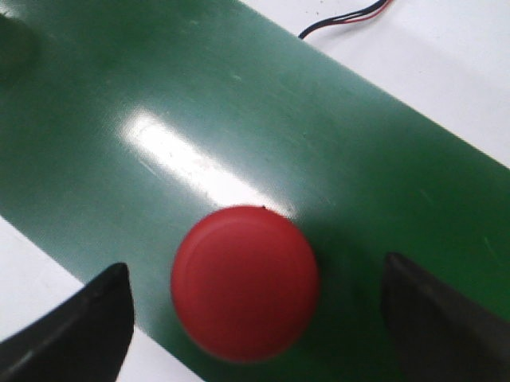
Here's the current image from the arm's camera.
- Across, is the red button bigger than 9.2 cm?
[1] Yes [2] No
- [2] No
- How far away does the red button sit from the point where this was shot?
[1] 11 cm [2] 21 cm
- [1] 11 cm
